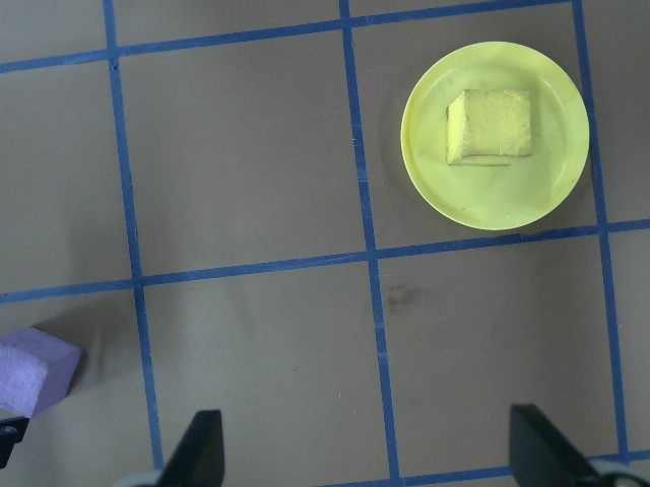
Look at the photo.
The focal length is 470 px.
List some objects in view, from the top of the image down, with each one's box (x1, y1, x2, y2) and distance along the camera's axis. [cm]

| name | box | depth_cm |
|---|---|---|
| yellow plate | [401, 42, 589, 230] | 47.5 |
| yellow cube | [447, 89, 532, 165] | 41.7 |
| purple cube | [0, 328, 82, 418] | 42.9 |

